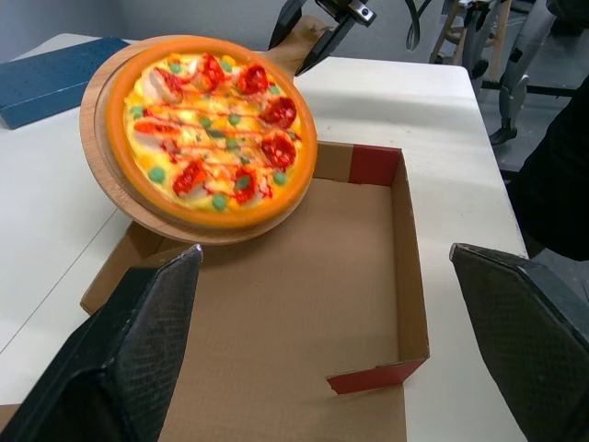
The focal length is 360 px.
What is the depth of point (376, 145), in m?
0.42
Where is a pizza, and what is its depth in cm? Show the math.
Location: (212, 124)
Edge pixels: (125, 132), (301, 132)
Apparent size = 301 - 125 = 176 px
True size ≈ 13.9 cm
Depth = focal length × true size / apparent size = 360 × 13.9 / 176 = 28.4 cm
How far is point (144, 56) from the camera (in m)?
0.28
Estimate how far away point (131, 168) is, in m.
0.24
